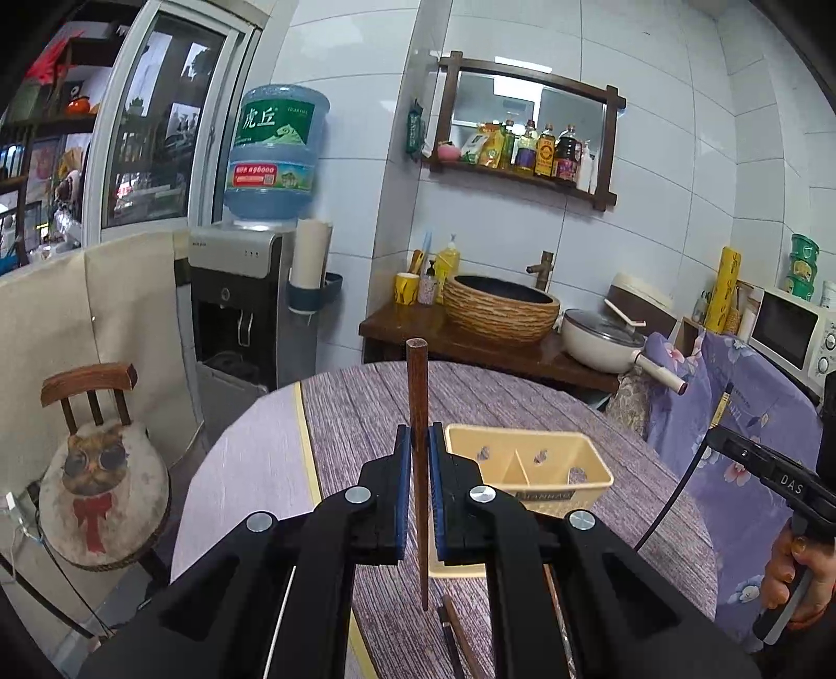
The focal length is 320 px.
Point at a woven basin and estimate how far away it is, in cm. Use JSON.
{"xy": [497, 309], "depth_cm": 84.1}
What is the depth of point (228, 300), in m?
0.72
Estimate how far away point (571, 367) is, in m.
0.84
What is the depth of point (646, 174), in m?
0.92
